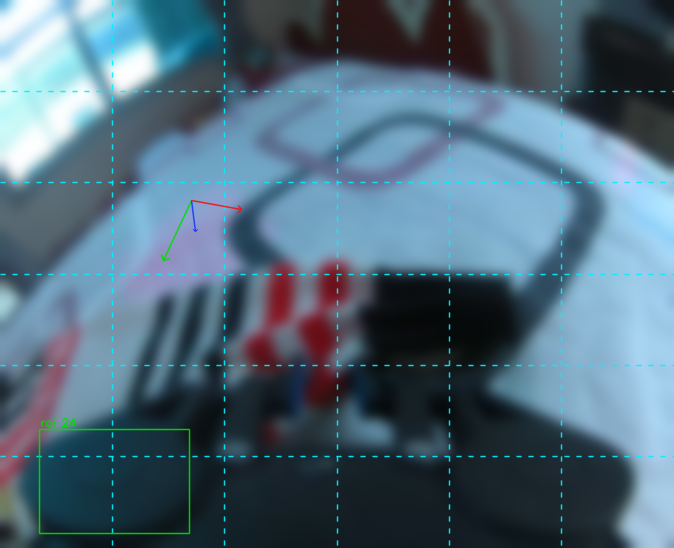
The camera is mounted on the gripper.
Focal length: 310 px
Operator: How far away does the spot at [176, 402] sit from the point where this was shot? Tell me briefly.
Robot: 7.8cm or so.
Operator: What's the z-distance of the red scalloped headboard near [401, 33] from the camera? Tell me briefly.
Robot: Depth: 96.4cm.
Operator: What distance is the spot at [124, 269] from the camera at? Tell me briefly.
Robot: 30.2cm or so.
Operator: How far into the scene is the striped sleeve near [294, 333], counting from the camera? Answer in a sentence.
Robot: The striped sleeve near [294, 333] sits about 16.5cm away.
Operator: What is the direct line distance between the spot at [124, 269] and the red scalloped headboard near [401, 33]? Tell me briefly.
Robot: roughly 134.3cm
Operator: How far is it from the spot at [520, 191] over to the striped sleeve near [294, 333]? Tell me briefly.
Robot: Around 19.3cm, point to point.
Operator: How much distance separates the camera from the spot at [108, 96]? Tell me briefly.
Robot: Around 122.5cm.
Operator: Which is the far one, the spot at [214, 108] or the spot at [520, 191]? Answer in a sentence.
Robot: It's the spot at [214, 108].
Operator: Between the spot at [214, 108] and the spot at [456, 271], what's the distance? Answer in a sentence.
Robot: They're about 170.3cm apart.
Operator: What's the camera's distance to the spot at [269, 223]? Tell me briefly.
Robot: About 26.1cm from the camera.
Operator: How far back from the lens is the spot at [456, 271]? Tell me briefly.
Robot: Somewhere near 17.6cm.
